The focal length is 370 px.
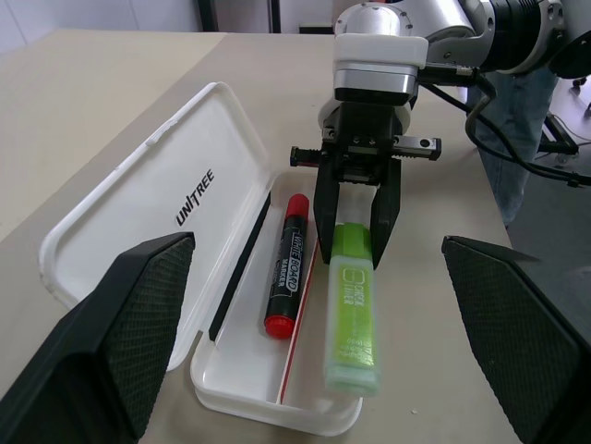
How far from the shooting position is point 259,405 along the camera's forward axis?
17.8 centimetres

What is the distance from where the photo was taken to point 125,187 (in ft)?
0.59

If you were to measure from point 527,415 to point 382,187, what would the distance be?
0.18 m

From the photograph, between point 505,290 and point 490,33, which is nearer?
point 505,290

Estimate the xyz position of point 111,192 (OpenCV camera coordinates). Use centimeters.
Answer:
(-8.7, -1.5, 17.3)

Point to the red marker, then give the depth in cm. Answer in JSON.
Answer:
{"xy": [284, 268], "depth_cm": 23.6}

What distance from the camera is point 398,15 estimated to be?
0.805 feet

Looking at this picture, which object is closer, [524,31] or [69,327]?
[69,327]

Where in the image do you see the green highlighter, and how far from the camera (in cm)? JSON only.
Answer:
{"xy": [351, 308], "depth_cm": 18.9}

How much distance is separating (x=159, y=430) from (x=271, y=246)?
134 millimetres

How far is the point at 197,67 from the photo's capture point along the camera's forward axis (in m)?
0.57

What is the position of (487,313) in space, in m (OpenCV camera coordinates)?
(0.043, 0.020, 0.080)

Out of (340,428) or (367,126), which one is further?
(367,126)

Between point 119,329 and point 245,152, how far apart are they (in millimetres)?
242

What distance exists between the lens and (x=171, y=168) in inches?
8.31

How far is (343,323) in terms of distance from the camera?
0.18 metres

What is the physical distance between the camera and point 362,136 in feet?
0.74

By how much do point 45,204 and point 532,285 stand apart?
1.231 ft

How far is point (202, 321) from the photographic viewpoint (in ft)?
0.70
